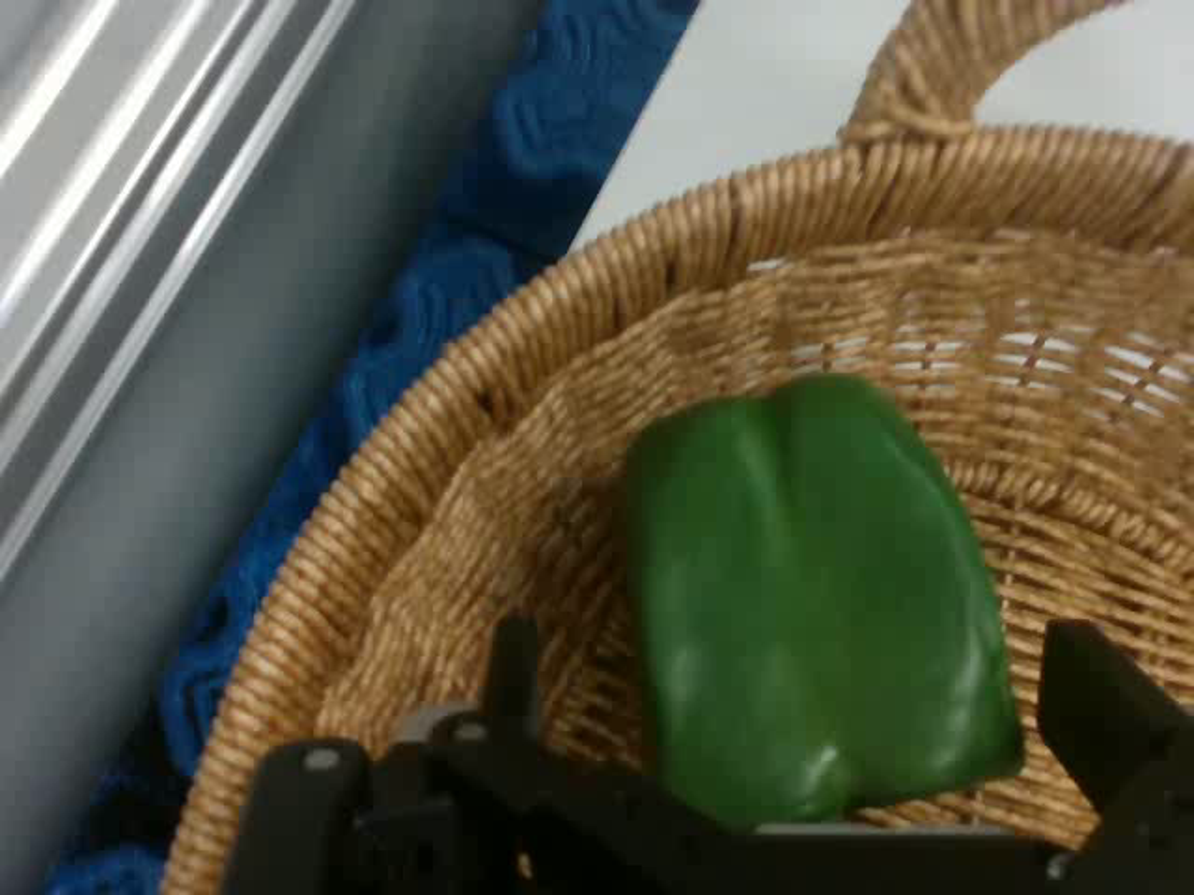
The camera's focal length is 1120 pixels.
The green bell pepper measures 5.8 cm across.
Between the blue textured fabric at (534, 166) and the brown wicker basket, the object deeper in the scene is the blue textured fabric.
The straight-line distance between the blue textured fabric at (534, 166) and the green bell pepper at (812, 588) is 38.8 cm.
